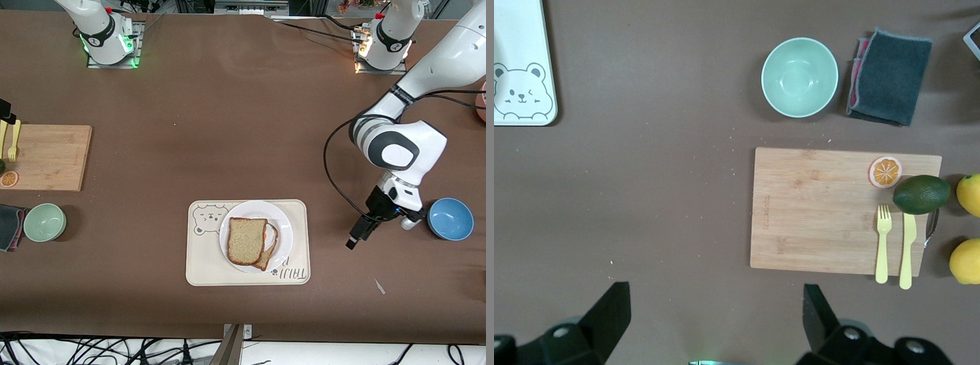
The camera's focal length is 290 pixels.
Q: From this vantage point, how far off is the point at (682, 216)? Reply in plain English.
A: 580 millimeters.
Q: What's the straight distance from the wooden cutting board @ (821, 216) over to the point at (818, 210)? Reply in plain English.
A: Somewhere around 13 millimeters.
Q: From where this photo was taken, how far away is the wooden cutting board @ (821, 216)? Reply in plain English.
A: It's 546 millimeters away.
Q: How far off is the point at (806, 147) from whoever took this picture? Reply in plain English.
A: The point at (806, 147) sits about 533 millimeters away.
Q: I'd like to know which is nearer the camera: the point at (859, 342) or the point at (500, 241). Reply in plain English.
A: The closer one is the point at (859, 342).
